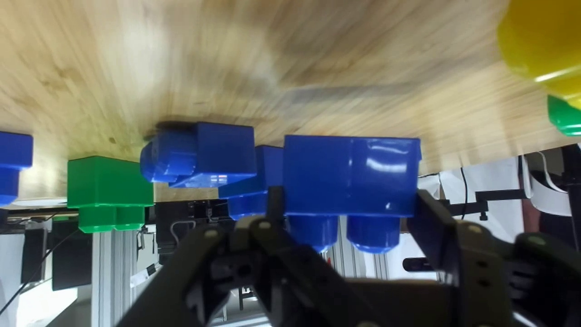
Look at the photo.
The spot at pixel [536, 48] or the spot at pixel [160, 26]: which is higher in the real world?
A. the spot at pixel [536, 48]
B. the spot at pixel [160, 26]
A. the spot at pixel [536, 48]

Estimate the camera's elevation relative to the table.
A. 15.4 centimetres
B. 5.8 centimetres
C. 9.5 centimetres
B. 5.8 centimetres

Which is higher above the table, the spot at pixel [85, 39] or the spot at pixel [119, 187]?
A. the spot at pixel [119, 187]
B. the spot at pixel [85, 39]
A. the spot at pixel [119, 187]

